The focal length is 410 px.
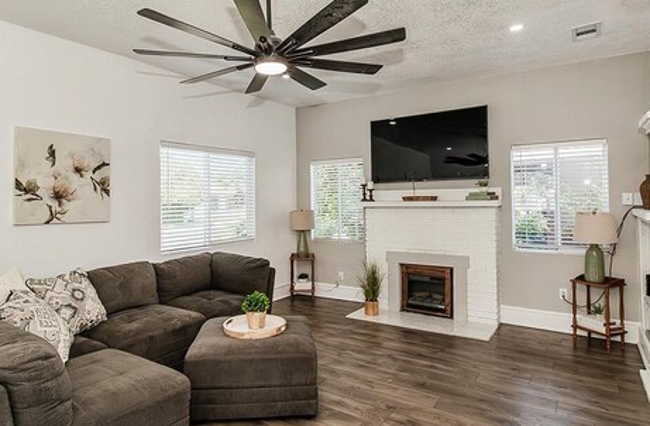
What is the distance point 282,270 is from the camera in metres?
6.33

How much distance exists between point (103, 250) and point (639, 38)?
214 inches

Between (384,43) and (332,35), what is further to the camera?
(332,35)

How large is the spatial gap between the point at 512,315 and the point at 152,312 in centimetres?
396

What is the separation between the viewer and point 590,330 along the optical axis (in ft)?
14.0

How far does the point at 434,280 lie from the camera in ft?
17.6

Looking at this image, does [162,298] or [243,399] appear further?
[162,298]

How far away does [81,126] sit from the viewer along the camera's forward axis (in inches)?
147

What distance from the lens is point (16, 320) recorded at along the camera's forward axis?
2.43m

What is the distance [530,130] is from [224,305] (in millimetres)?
3900

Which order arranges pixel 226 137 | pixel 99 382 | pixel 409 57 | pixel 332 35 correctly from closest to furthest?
pixel 99 382, pixel 332 35, pixel 409 57, pixel 226 137

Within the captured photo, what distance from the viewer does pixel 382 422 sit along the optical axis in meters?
2.80

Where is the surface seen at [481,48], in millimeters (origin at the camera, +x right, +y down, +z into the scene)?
(1542, -1633, 4124)

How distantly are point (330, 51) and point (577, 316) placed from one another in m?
3.97

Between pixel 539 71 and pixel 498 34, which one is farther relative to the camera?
pixel 539 71

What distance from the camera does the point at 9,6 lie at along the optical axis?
2938mm

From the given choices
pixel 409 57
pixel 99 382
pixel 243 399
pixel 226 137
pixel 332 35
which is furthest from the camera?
pixel 226 137

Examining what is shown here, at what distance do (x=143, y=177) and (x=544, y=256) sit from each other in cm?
454

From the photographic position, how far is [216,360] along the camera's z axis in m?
2.73

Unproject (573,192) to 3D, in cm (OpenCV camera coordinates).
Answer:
(271, -23, 465)

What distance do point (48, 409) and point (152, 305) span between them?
6.79 ft

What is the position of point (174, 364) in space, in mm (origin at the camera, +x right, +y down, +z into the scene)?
(-1253, 1249, 3376)

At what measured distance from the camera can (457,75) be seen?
4974 millimetres
